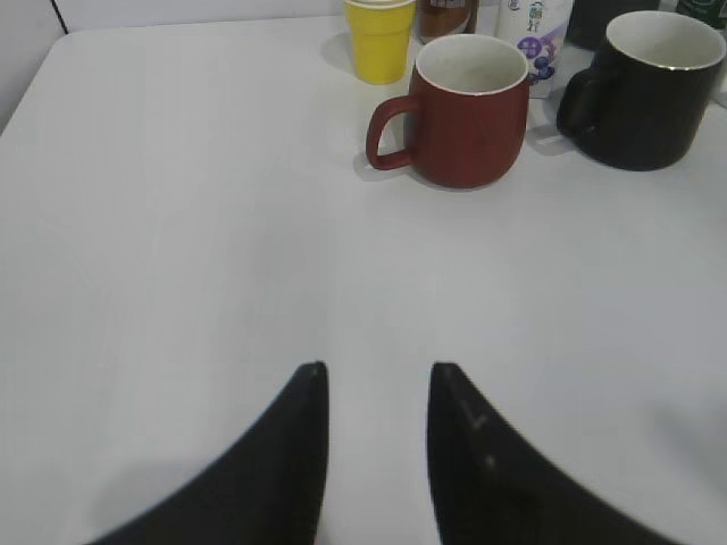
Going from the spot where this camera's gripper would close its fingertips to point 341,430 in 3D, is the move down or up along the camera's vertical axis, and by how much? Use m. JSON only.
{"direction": "down", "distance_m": 0.059}

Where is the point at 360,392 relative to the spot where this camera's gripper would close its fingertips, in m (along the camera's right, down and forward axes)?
(-0.004, 0.042, 0.191)

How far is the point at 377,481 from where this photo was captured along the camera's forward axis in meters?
0.28

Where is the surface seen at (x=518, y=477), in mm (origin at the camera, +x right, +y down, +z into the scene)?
(21, 30, 76)

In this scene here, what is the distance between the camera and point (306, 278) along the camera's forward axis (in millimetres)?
366

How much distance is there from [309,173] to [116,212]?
0.14 meters

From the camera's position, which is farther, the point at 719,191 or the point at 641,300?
the point at 719,191

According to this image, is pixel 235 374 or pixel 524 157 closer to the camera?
pixel 235 374

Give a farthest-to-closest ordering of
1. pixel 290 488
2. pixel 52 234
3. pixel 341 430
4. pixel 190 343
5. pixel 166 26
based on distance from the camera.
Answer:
pixel 166 26 → pixel 52 234 → pixel 190 343 → pixel 341 430 → pixel 290 488

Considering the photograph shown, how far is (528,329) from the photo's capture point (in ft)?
1.10

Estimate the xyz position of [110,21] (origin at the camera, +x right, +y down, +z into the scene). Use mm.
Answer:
(-269, -247, 599)

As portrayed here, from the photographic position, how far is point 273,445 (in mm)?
84

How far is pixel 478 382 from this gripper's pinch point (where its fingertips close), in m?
0.21

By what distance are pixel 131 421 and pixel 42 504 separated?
0.175ft

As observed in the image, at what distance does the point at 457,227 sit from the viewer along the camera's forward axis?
15.47 inches

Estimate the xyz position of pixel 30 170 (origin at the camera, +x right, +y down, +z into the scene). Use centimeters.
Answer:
(-26.4, -6.6, 44.6)

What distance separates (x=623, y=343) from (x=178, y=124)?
38.5 centimetres

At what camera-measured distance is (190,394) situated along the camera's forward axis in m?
0.31

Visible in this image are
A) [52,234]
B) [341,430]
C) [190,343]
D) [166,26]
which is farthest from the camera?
[166,26]

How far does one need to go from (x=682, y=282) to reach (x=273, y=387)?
26.1 cm

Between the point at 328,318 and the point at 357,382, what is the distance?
0.05 meters

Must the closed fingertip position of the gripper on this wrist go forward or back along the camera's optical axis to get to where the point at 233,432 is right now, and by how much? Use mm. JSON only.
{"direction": "forward", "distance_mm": 178}

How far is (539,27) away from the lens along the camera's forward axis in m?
0.45

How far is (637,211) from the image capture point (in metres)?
0.40

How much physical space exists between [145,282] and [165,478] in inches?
5.27

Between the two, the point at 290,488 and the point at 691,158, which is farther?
the point at 691,158

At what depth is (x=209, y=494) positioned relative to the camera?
71mm
